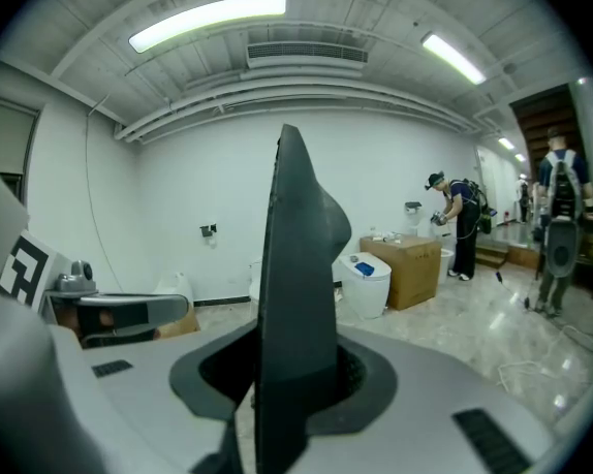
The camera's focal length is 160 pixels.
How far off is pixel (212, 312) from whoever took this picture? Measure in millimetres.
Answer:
About 1678 mm
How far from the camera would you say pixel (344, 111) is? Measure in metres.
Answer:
About 1.787 m
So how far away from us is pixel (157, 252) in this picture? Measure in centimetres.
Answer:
About 165.9 cm
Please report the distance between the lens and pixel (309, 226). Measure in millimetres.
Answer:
About 86 mm
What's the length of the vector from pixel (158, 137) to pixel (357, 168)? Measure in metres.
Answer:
About 2.740 m
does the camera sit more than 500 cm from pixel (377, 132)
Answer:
No
